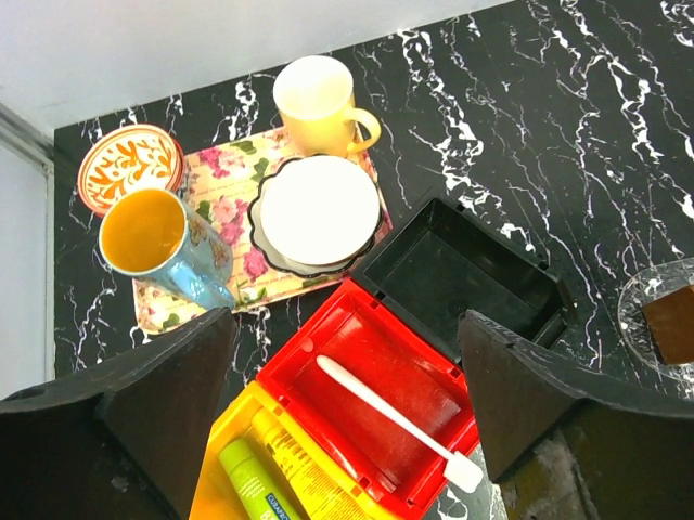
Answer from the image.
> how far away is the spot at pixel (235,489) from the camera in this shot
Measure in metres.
0.377 m
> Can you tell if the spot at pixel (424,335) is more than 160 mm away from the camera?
Yes
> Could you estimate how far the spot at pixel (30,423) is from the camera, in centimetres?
5.5 cm
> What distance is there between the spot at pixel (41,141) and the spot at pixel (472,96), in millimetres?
580 mm
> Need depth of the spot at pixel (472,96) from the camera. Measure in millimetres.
525 mm
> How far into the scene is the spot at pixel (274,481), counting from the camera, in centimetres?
39.3 cm
